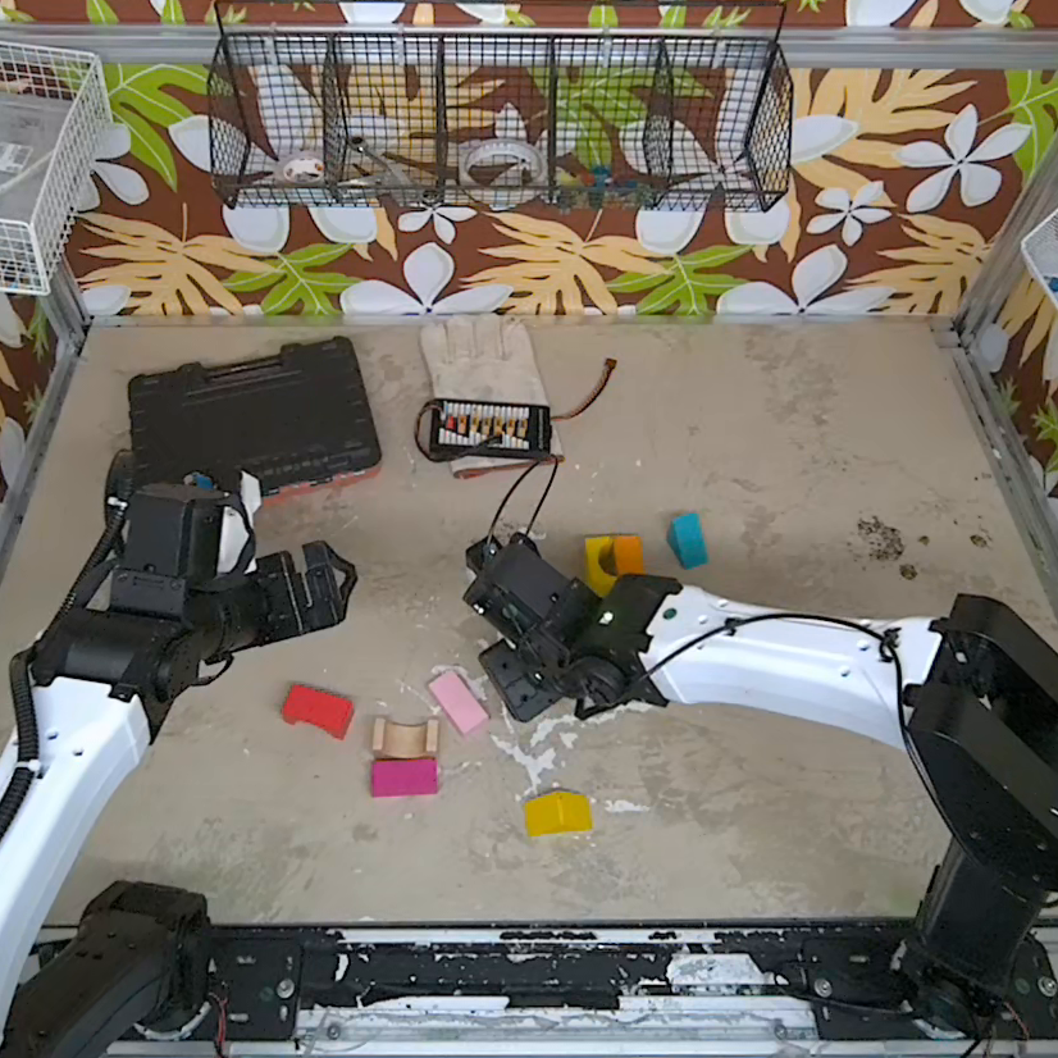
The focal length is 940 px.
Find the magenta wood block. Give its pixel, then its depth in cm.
(392, 778), 86.2 cm
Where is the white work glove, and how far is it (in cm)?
(466, 358), 116.8 cm
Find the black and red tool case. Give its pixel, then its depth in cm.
(300, 418), 107.1 cm
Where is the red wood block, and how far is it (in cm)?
(309, 706), 88.0 cm
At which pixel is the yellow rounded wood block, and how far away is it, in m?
(543, 812), 0.839 m
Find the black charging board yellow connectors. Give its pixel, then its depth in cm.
(469, 428), 107.8 cm
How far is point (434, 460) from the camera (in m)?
1.07
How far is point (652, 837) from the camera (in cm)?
83.7
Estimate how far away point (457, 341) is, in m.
1.19
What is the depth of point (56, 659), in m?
0.55
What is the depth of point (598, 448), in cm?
109.7
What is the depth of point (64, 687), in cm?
53.4
